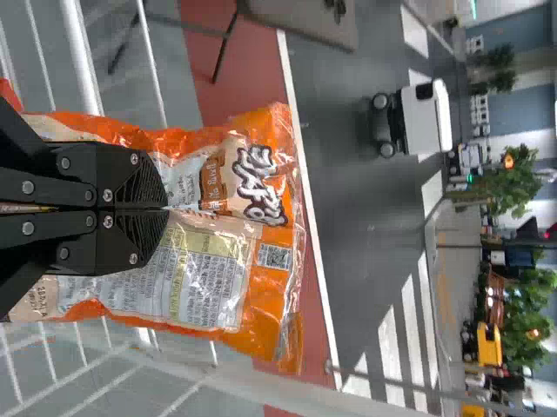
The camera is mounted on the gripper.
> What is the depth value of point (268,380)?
Roughly 0.27 m from the viewpoint.
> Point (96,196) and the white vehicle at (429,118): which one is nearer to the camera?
Point (96,196), I think.
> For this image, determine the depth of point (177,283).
It's about 0.18 m away.
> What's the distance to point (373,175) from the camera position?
Its depth is about 3.58 m.
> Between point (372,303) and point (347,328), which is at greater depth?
My answer is point (372,303).
